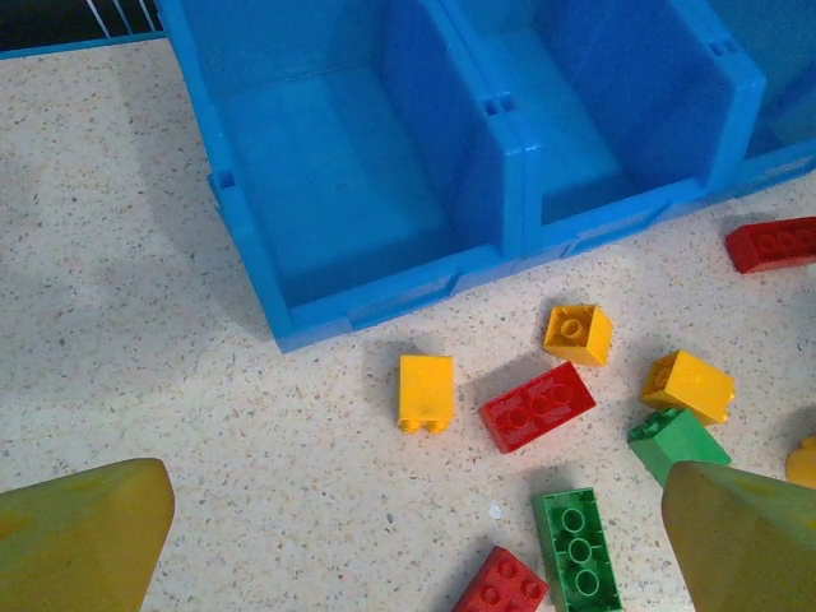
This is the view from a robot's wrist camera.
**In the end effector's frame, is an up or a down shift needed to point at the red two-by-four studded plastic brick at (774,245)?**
down

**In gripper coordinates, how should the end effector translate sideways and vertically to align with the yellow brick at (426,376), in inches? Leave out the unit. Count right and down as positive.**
[0.3, 3.9]

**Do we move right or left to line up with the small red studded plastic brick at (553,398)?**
right

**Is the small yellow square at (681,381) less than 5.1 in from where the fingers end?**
no

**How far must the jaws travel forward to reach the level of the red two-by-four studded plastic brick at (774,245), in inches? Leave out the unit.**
10.9

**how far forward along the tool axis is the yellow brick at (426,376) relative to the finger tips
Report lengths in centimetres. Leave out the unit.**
17.5

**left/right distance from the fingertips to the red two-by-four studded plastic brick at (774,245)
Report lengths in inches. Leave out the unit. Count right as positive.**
10.3

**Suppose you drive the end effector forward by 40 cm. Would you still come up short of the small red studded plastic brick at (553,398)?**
no

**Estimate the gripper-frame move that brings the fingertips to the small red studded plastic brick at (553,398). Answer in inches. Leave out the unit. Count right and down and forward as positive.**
[3.3, 4.6, 7.0]

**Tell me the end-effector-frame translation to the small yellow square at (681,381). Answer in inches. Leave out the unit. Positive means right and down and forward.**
[6.5, 4.3, 7.3]

